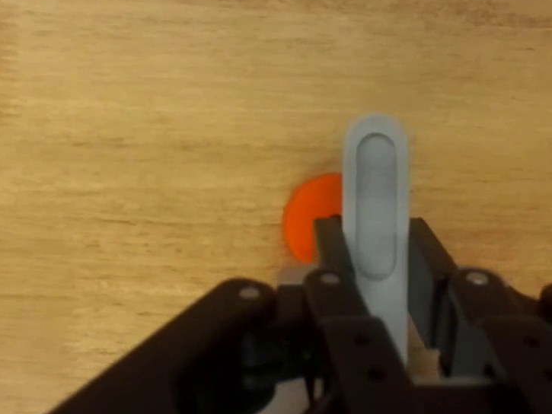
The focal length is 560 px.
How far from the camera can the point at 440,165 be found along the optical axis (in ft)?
0.705

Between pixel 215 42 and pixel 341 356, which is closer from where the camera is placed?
pixel 341 356

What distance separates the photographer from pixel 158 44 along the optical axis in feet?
0.664

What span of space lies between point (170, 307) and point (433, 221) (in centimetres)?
10.6

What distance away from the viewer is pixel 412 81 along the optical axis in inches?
8.28

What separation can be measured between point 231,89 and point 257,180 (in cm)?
3.5

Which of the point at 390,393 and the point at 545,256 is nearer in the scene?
the point at 390,393

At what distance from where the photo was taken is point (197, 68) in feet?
0.670

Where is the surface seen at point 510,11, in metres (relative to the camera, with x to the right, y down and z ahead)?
(0.088, -0.074, 0.210)

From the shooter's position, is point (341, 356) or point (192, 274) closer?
point (341, 356)

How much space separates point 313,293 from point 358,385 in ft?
0.122

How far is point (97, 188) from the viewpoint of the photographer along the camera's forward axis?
20.7 cm

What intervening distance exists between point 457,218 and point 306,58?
84mm

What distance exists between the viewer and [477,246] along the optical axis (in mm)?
219

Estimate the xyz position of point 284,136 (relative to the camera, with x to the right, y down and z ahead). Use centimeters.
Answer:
(0.3, -2.7, 20.9)

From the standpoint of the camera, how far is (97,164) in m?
0.206

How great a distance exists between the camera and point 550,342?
99 mm

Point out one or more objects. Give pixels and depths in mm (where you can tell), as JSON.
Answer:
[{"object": "orange ring", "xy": [307, 215]}, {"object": "grey handle", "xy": [376, 167], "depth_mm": 170}]
